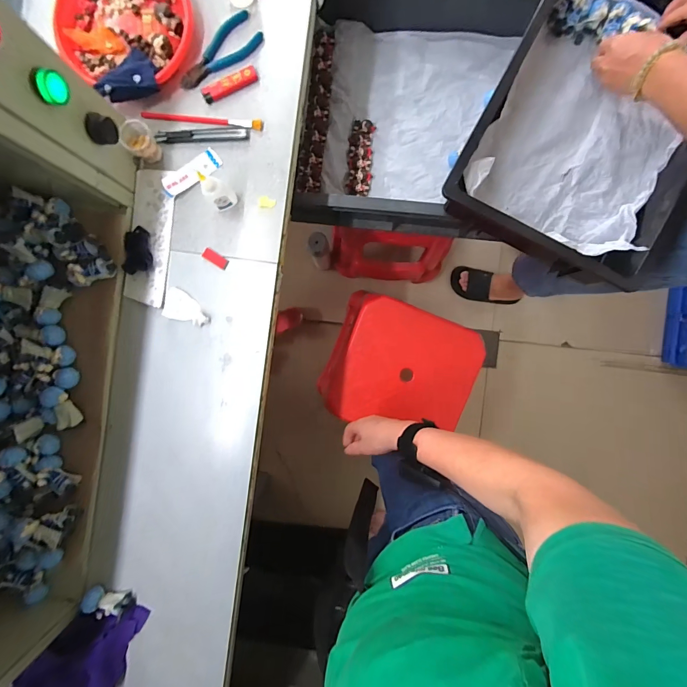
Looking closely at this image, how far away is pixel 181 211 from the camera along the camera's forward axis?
46.3 centimetres

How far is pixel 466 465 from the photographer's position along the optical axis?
1.236 feet

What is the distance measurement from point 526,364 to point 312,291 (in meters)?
0.821

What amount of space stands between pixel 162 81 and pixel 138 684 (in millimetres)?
829

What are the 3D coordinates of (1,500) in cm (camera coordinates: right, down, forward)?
(-44.4, 20.3, 43.7)

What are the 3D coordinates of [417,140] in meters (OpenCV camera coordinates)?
(0.151, -0.413, 0.685)

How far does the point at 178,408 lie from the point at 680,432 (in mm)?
1632

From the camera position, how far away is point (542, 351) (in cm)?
121.0

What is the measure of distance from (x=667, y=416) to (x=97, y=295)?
66.75 inches

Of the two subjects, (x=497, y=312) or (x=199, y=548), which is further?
(x=497, y=312)

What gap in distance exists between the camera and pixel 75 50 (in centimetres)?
44.8

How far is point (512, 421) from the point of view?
1221mm

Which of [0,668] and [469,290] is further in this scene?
[469,290]

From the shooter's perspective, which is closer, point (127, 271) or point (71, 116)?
point (71, 116)

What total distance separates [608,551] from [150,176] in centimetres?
60.6

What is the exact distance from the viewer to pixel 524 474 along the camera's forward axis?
33.0cm

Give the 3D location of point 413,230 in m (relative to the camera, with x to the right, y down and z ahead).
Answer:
(0.143, -0.232, 0.689)

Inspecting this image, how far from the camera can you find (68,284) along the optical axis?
43.0cm

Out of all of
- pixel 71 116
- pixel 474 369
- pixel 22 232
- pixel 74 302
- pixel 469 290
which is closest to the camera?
pixel 71 116

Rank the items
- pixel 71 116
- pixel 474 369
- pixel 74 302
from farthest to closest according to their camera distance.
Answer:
pixel 474 369 > pixel 74 302 > pixel 71 116

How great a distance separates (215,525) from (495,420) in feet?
3.422

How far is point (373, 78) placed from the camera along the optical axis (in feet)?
2.191

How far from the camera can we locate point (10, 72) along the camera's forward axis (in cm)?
28.9
